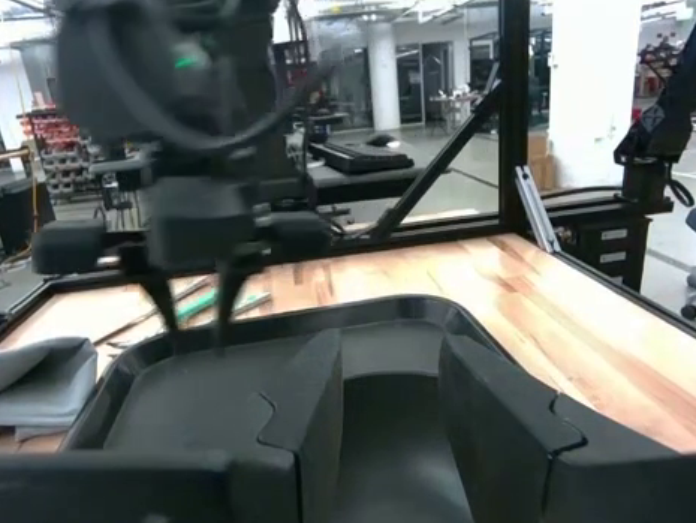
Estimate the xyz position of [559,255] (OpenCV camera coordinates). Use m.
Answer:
(0.286, -0.008, 0.655)

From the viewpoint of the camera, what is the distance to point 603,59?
3.230 meters

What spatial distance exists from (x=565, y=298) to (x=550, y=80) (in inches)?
136.02

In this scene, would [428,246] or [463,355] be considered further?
[428,246]

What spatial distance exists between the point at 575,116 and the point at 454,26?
59.96 inches

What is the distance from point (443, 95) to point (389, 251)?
4.039m

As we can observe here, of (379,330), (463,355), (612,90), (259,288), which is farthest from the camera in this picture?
(612,90)

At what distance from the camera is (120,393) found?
0.441 metres

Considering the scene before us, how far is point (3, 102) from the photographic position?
14.170 ft

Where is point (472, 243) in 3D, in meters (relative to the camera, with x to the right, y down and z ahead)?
(0.189, -0.027, 0.741)

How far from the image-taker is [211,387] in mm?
444

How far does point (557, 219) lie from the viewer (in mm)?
756

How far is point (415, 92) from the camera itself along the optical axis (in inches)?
172.39

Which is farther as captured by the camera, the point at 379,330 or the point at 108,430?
the point at 379,330

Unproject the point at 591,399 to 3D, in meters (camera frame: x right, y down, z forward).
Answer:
(0.188, 0.106, 0.370)

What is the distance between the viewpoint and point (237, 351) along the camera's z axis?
50.2cm

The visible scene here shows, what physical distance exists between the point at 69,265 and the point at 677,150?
79.9cm

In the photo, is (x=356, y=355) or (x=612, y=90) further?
(x=612, y=90)

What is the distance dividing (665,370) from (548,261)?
0.266 m

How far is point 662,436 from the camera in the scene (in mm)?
326

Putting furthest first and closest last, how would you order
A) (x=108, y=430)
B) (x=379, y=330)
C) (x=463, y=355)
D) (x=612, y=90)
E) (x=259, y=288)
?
(x=612, y=90)
(x=259, y=288)
(x=379, y=330)
(x=108, y=430)
(x=463, y=355)

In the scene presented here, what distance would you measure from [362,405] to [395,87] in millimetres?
4435

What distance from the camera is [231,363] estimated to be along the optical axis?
48.1 centimetres
